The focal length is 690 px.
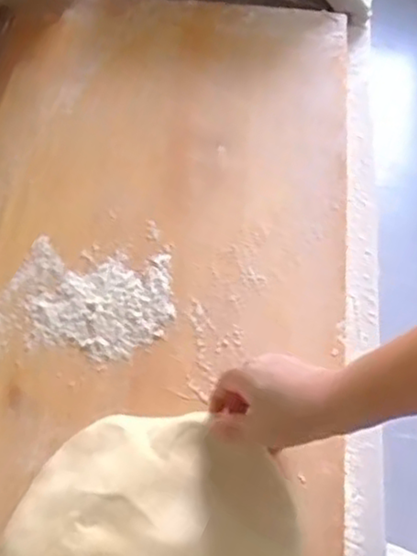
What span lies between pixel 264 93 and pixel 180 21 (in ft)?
0.473

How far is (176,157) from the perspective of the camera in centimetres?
74.5

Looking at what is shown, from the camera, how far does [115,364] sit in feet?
2.081

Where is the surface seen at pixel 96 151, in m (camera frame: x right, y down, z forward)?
(-0.120, -0.136, 0.740)

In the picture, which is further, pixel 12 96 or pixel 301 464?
pixel 12 96

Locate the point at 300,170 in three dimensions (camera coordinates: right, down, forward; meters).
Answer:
(0.098, -0.115, 0.729)

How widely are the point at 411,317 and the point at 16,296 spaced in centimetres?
102.4

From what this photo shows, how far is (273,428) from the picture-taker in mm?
508

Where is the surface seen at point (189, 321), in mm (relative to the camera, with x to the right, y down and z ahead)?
(-18, 39, 653)

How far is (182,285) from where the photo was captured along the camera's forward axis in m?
0.668

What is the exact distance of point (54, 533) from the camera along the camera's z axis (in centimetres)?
53.6

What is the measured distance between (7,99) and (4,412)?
33.1 centimetres

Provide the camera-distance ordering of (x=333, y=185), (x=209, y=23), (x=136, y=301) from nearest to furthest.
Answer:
(x=136, y=301) → (x=333, y=185) → (x=209, y=23)

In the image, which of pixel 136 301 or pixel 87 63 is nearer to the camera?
pixel 136 301

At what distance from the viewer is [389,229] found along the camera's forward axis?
1.527 m

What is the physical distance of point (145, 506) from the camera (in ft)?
1.791

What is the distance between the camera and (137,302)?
2.160 ft

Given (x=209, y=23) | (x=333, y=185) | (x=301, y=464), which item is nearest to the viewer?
(x=301, y=464)

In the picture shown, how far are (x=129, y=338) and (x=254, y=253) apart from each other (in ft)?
0.480

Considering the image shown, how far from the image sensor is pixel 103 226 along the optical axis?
696 millimetres

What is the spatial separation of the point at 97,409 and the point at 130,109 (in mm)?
334

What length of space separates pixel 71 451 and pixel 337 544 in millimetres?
224

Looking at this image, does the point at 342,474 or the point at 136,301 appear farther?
the point at 136,301
